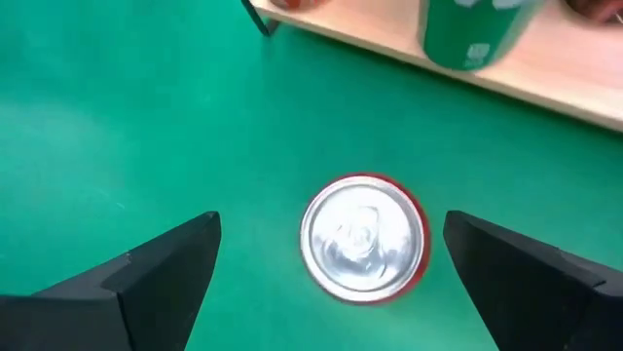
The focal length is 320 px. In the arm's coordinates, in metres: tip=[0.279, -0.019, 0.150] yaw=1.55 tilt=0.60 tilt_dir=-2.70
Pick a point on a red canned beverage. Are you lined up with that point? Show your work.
Red canned beverage: at (364, 238)
Where the gripper would land if lowered vertically: (355, 229)
Offset right in the image ≈ 0.004 m
Offset up in the image ≈ -0.004 m
Image right, in the arm's axes = (cos(yaw), sin(yaw)) = (cos(1.55), sin(1.55)) = (0.021, 1.000)
Image up, in the arm's axes = (-sin(yaw), cos(yaw)) = (-1.000, 0.021)
Move = offset right × image right + offset up × image up = 0.004 × (0.021, 1.000) + (-0.004) × (-1.000, 0.021) = (0.004, 0.004) m
Goal = tip + move = (0.279, -0.019) + (0.004, 0.004) = (0.283, -0.015) m
Distance to move = √(0.004² + 0.004²) = 0.006 m
Lined up (within 0.02 m)? 0.006 < 0.02, so yes
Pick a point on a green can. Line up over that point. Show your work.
Green can: at (476, 34)
Where the gripper would land if lowered vertically: (355, 229)
Offset right in the image ≈ 0.065 m
Offset up in the image ≈ 0.108 m
Image right, in the arm's axes = (cos(yaw), sin(yaw)) = (cos(1.55), sin(1.55)) = (0.021, 1.000)
Image up, in the arm's axes = (-sin(yaw), cos(yaw)) = (-1.000, 0.021)
Move = offset right × image right + offset up × image up = 0.065 × (0.021, 1.000) + 0.108 × (-1.000, 0.021) = (-0.107, 0.067) m
Goal = tip + move = (0.279, -0.019) + (-0.107, 0.067) = (0.172, 0.048) m
Distance to move = √((-0.107)² + 0.067²) = 0.126 m
Lined up to begin with (within 0.02 m)? 0.126 ≥ 0.02, so no
